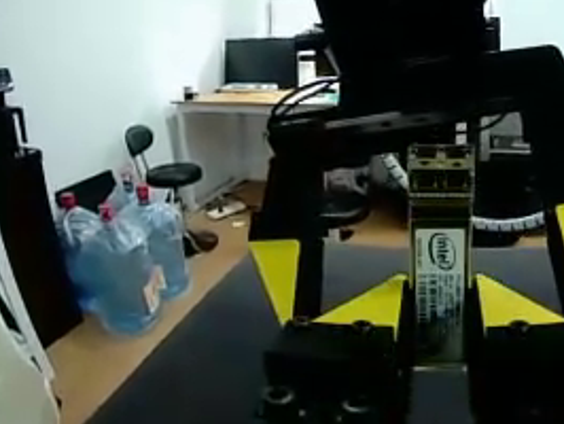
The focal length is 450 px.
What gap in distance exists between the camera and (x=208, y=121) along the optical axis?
10.277 ft

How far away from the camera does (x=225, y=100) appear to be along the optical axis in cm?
267.1

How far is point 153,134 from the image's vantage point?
8.152ft

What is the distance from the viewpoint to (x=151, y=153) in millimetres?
2651

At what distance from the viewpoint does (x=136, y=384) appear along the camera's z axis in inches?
14.96

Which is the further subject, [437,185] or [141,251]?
[141,251]

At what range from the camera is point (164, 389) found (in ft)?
1.232

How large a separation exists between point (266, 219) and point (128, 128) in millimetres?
2482

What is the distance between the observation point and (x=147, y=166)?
2625 millimetres

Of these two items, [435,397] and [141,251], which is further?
[141,251]

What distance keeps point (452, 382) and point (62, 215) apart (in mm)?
1833

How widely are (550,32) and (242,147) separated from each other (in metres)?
2.386

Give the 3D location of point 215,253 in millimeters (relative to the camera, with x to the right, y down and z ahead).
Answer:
(-368, 229, 2407)

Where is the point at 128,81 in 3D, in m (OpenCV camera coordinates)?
(-0.918, -0.668, 2.391)

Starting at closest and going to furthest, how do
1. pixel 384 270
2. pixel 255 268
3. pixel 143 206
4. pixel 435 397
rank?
1. pixel 435 397
2. pixel 384 270
3. pixel 255 268
4. pixel 143 206

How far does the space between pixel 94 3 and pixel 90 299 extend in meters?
1.416

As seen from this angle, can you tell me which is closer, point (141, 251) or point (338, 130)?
point (338, 130)

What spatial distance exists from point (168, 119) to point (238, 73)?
2.525ft

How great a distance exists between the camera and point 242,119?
3380 mm

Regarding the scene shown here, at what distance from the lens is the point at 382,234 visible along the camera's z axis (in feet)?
7.689

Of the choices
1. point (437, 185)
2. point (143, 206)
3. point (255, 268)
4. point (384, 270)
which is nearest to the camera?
point (437, 185)

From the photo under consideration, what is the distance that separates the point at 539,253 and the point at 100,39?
7.532ft

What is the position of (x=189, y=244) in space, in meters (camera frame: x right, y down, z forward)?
(-0.515, 0.192, 2.435)
